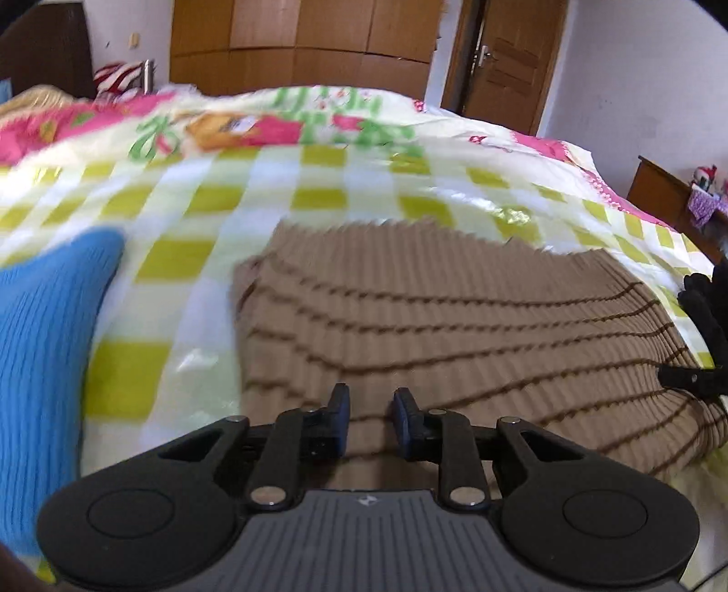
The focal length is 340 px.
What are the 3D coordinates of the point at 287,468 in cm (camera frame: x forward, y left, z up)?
(6.9, 1.8, -3.3)

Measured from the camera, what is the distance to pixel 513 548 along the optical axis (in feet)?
0.146

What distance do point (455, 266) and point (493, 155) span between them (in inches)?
13.24

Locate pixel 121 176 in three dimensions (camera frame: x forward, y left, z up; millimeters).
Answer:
(326, 319, 184)

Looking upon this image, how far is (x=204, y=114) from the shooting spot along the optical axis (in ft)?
1.446

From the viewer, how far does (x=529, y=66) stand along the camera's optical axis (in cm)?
185.7

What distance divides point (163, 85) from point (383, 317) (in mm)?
1677

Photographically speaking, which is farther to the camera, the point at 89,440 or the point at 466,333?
the point at 466,333

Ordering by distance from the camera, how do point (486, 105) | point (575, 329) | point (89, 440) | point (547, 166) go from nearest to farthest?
point (89, 440)
point (575, 329)
point (547, 166)
point (486, 105)

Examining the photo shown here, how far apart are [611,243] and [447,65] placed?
239.3 centimetres

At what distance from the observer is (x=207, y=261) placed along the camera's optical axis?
232 mm

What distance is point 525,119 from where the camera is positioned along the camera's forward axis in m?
2.204

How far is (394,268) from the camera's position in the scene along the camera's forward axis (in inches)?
8.69

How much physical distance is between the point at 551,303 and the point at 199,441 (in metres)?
0.242

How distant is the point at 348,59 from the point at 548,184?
173.0cm

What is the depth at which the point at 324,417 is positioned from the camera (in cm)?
10.6

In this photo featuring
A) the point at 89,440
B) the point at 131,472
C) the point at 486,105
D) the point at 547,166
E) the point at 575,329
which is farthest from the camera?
the point at 486,105

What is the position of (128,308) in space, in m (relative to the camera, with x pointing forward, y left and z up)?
(0.184, 0.158, 0.007)

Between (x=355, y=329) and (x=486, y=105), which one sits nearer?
(x=355, y=329)

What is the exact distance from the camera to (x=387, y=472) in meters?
0.129

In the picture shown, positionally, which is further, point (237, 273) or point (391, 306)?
point (237, 273)

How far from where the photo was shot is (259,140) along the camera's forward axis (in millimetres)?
415

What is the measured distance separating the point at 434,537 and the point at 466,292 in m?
0.183
